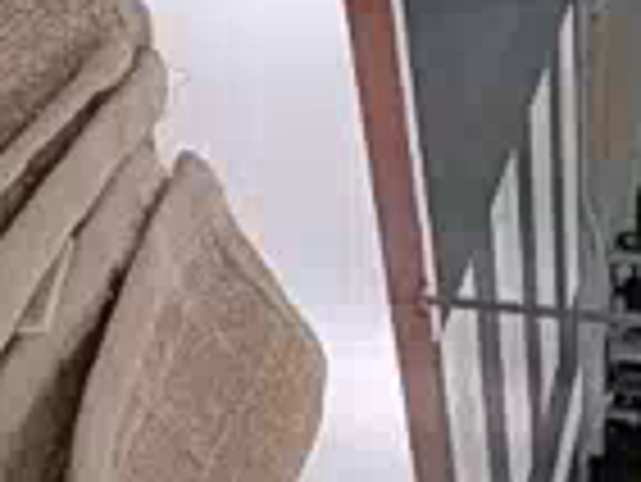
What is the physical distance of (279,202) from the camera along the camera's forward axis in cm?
44.5

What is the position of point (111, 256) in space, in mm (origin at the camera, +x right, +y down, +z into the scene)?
(-55, 4, 256)

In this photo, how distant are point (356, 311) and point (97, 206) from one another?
0.306 meters

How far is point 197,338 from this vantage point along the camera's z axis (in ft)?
0.982

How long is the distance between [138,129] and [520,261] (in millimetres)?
5073

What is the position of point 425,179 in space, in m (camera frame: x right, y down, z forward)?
(0.356, -0.214, 3.545)

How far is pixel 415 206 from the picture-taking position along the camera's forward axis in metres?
3.442

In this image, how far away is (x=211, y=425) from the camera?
1.003 feet

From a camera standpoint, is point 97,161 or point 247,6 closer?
point 97,161

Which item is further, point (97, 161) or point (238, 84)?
point (238, 84)

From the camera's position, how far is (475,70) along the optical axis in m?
4.141

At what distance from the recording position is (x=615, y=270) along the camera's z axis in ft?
26.197

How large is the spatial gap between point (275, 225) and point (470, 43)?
374.3 cm

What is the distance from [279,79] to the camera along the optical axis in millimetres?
435

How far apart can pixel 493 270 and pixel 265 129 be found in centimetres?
432.7

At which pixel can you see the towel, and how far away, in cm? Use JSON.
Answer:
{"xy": [211, 406], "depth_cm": 30.6}

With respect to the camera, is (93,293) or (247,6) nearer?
(93,293)

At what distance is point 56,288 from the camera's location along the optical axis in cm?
23.6
